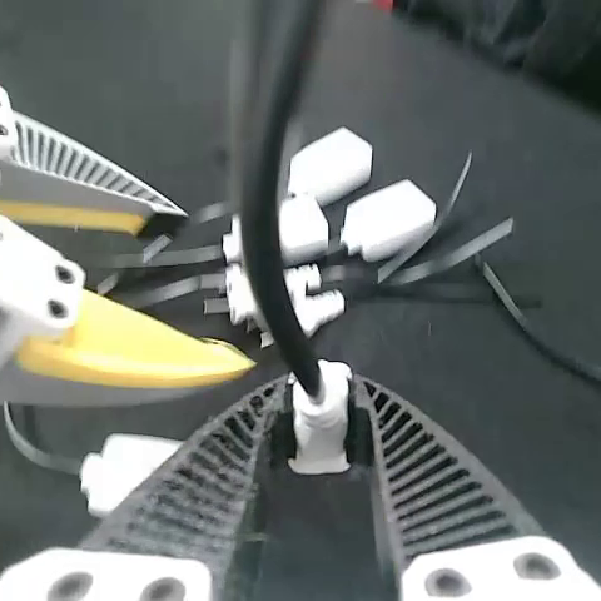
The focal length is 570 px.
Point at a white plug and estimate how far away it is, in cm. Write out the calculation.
Location: (318, 432)
Opposite edges: (293, 417), (348, 418)
Size in pixels = sqrt((348 - 293)**2 + (418 - 417)**2) = 55 px
Physical size ~ 1.2 cm
Distance = focal length * physical size / size in pixels = 570 * 1.2 / 55 = 12.4 cm
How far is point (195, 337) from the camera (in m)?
0.274
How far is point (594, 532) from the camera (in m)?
0.236
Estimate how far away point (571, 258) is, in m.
0.322
